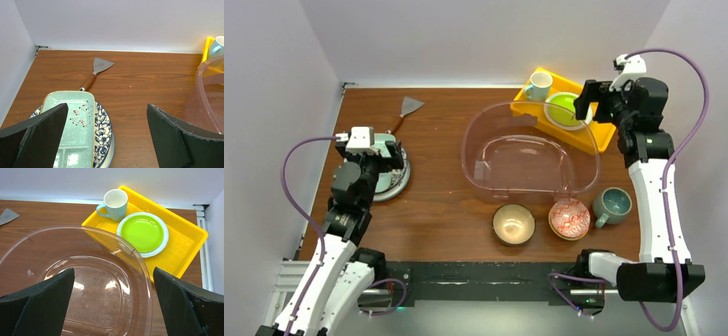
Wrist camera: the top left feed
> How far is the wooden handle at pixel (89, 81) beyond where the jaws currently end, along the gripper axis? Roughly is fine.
25 cm
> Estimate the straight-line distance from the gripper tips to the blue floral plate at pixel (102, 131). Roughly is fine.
22 cm
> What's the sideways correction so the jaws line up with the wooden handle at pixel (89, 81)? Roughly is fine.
Left: 8 cm
